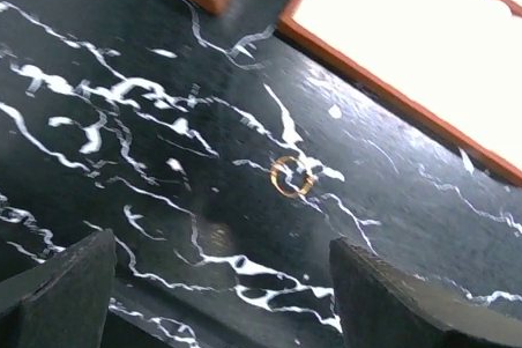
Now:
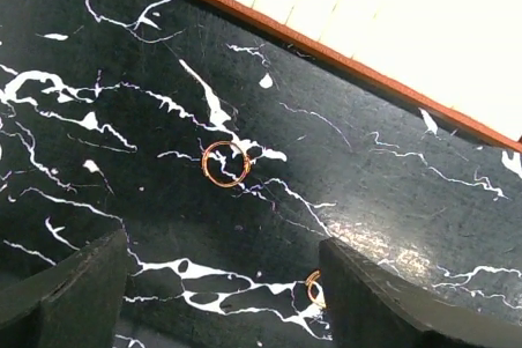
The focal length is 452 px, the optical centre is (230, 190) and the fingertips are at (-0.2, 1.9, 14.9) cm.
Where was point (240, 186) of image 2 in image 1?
[301, 197]
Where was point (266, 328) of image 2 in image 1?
[304, 328]
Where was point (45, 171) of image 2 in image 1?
[133, 164]
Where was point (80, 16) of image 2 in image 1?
[187, 39]
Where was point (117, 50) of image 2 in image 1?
[214, 70]
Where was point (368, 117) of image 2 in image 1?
[416, 151]
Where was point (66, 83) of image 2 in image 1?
[166, 92]
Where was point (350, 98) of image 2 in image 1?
[402, 133]
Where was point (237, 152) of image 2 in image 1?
[302, 168]
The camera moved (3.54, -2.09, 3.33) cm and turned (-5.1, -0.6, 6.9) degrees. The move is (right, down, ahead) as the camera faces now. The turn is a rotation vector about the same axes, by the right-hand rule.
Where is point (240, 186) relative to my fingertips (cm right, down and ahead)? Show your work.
Match in image 1: (301, 197)
Lens distortion: small
Without the rotation = (301, 197) rotated by (5.1, 0.6, -6.9) degrees = (304, 148)
Disparity in x = 304 - 240 = 64 px
Pixels from centre = 304 - 230 = 74 px
Depth = (focal length · move right - pixels from centre · move ahead) / disparity = (452 · 3.54 - 74 · 3.33) / 64 = (1600.08 - 246.42) / 64 = 1353.66 / 64 = 21.2 cm
Right of the camera = (x - centre x) · depth / focal length = (240 - 230) · 21.2 / 452 = 0.5 cm
Down from the camera = (y - centre y) · depth / focal length = (186 - 190) · 21.2 / 452 = -0.2 cm
Offset = (right, down, depth) - fingertips = (0.5, -0.2, 21.2) - (-0.2, 1.9, 14.9) = (0.7, -2.1, 6.3) cm
If I closed now, would that point be between the fingertips? no
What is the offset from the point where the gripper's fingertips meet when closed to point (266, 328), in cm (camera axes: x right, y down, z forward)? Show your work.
Match in image 1: (304, 328)
Lens distortion: small
Without the rotation = (304, 328) rotated by (5.1, 0.6, -6.9) degrees = (321, 276)
Disparity in x = 321 - 266 = 55 px
Pixels from centre = 321 - 230 = 91 px
Depth = (focal length · move right - pixels from centre · move ahead) / disparity = (452 · 3.54 - 91 · 3.33) / 55 = (1600.08 - 303.03) / 55 = 1297.05 / 55 = 23.6 cm
Right of the camera = (x - centre x) · depth / focal length = (266 - 230) · 23.6 / 452 = 1.9 cm
Down from the camera = (y - centre y) · depth / focal length = (328 - 190) · 23.6 / 452 = 7.2 cm
Offset = (right, down, depth) - fingertips = (1.9, 7.2, 23.6) - (-0.2, 1.9, 14.9) = (2.1, 5.3, 8.7) cm
If I closed now, would that point be between the fingertips? no
